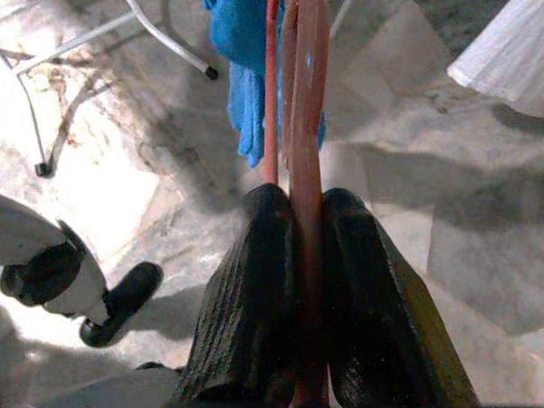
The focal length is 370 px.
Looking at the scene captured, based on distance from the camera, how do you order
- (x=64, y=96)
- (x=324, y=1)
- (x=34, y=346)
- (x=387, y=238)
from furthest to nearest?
(x=64, y=96), (x=34, y=346), (x=324, y=1), (x=387, y=238)

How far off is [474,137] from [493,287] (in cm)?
34.9

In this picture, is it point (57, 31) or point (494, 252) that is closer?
point (494, 252)

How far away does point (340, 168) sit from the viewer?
33.08 inches

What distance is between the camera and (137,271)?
0.754 meters

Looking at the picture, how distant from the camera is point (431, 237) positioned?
776 millimetres

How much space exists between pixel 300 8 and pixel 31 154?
0.980m

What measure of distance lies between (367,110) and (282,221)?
0.887m

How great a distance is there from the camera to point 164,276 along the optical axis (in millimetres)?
767

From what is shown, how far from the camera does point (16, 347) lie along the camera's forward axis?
738mm

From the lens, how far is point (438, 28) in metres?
0.994

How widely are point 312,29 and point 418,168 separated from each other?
2.672 feet

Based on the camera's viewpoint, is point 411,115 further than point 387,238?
Yes

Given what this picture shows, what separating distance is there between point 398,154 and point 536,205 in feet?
1.024

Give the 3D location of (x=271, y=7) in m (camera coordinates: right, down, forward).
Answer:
(0.000, -0.081, 0.151)

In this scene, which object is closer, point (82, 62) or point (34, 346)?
point (34, 346)

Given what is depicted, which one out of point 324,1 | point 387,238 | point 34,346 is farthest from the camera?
point 34,346

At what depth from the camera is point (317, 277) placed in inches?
2.88

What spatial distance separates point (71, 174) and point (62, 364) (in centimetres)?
40.6

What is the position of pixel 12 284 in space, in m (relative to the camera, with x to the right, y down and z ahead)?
(-0.287, 0.089, 0.414)

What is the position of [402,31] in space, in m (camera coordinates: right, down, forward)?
(0.357, -0.470, 0.993)

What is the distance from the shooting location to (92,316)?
2.103 feet

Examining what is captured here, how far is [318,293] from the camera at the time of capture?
2.84 inches
